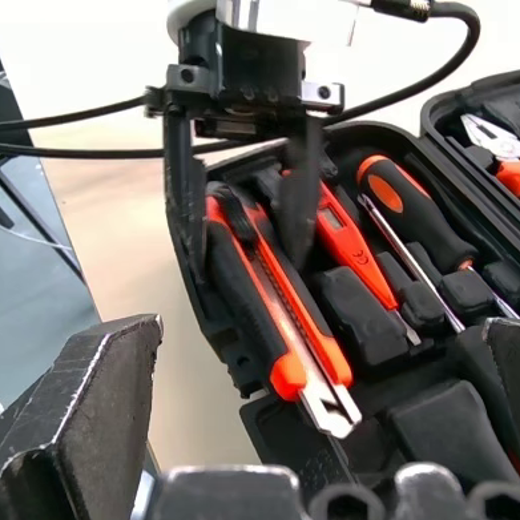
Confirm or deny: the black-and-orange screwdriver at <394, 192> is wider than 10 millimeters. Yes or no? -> yes
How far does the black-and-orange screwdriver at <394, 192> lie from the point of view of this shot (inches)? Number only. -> 10.3
